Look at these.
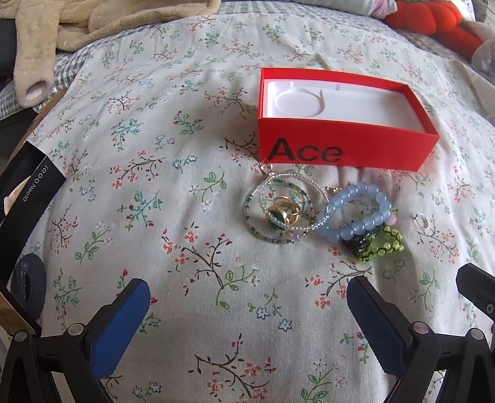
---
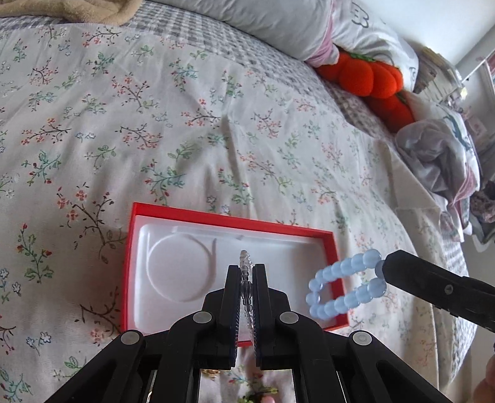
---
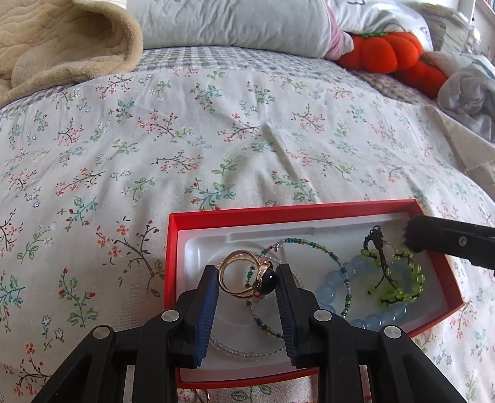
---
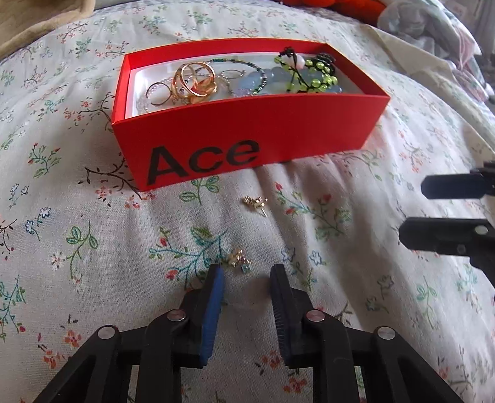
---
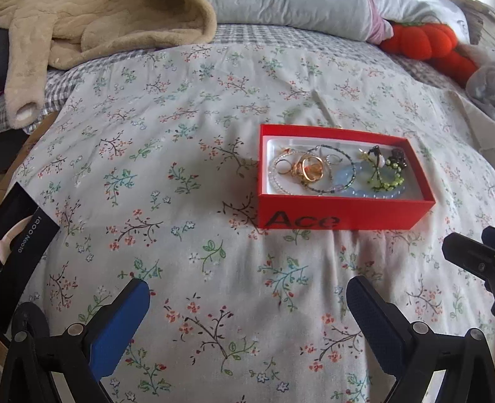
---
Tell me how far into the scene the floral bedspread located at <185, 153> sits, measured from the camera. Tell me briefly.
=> Depth: 0.279 metres.
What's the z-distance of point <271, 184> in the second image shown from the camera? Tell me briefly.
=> About 0.289 metres.
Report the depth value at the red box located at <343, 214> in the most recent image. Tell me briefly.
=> 0.200 metres, roughly.
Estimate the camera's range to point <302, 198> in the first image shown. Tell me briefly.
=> The depth is 0.202 metres.
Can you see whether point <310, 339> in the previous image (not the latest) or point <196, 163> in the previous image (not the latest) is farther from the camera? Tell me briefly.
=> Looks like point <196, 163> in the previous image (not the latest).
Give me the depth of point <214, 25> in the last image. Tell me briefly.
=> 0.408 metres or so.
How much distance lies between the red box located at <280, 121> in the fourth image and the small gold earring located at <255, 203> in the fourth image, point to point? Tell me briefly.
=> They're about 0.051 metres apart.
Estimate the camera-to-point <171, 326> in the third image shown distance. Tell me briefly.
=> Maybe 0.069 metres.
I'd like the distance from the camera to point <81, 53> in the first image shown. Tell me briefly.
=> Approximately 0.446 metres.
